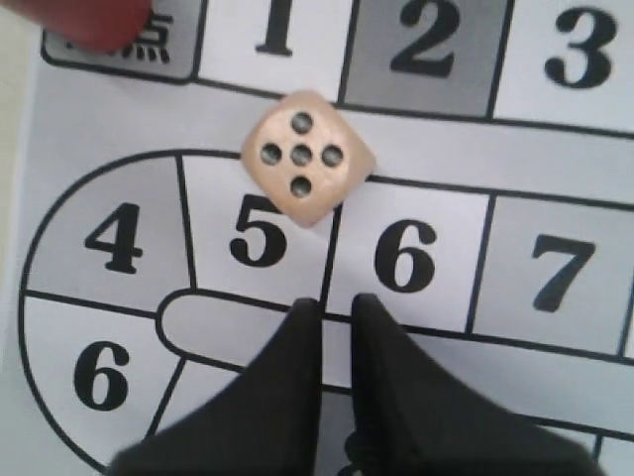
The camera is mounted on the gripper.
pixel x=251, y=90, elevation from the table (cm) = 0.0
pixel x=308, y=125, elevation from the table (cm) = 2.9
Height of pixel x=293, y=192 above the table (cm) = 2.9
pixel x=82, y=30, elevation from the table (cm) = 1.9
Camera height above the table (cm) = 15.7
